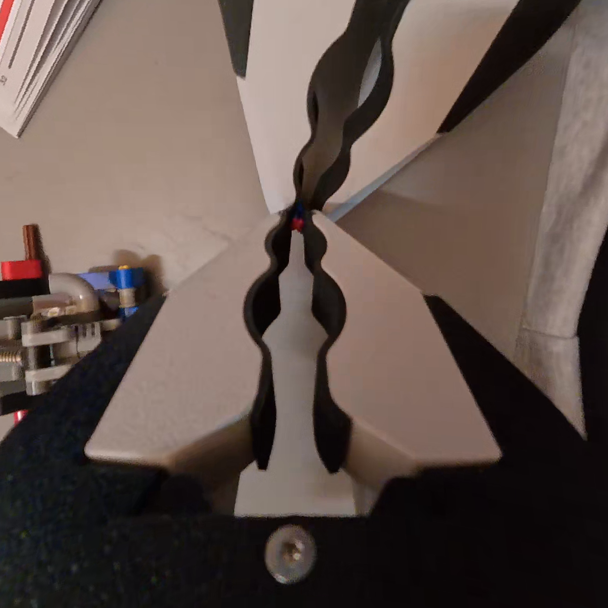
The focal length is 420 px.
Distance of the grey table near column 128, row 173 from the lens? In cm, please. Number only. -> 18
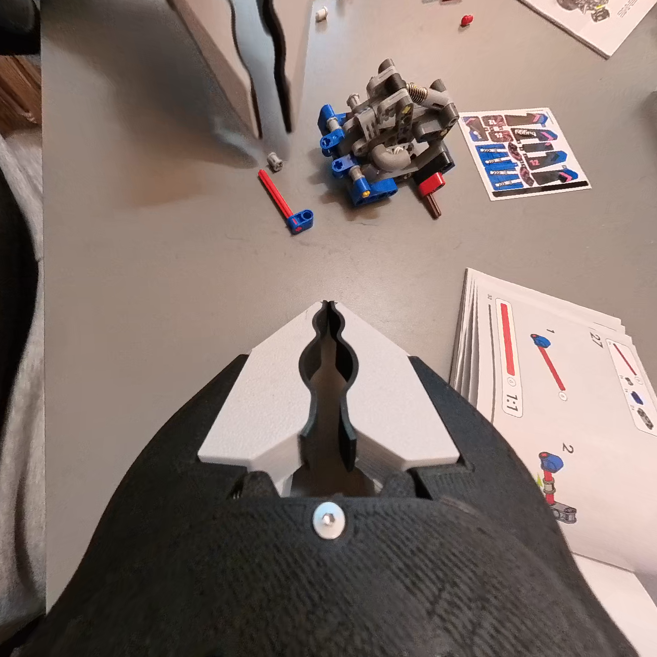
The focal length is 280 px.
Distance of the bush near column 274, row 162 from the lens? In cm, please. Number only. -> 17
